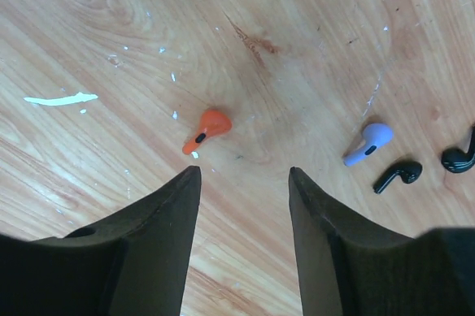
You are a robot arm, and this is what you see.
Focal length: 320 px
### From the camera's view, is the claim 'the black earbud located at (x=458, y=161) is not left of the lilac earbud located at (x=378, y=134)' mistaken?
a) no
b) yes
a

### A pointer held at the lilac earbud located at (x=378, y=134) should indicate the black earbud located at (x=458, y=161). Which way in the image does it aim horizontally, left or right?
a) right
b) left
a

